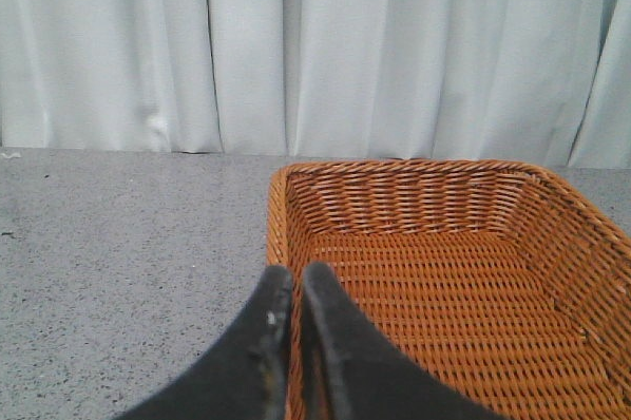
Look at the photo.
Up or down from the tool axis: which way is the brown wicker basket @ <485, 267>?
down
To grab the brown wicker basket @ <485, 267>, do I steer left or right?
right
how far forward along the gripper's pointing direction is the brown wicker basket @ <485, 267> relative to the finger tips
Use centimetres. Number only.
26.2
